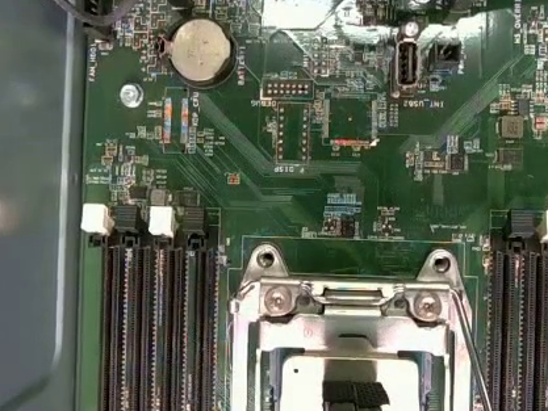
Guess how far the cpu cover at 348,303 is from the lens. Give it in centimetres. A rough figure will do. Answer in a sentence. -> From the viewpoint of this photo, the cpu cover at 348,303 is 16 centimeters away.
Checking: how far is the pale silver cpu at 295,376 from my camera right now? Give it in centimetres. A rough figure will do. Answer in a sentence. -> From the lens, the pale silver cpu at 295,376 is about 16 centimeters away.
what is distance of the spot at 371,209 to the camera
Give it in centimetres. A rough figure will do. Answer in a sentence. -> Judging by eye, the spot at 371,209 is 17 centimeters from the camera.
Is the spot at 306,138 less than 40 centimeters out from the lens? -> yes
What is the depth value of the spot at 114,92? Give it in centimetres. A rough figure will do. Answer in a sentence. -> The spot at 114,92 has a depth from the camera of 18 centimeters.
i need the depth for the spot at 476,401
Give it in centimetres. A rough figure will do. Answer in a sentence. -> The range from the camera to the spot at 476,401 is 16 centimeters.
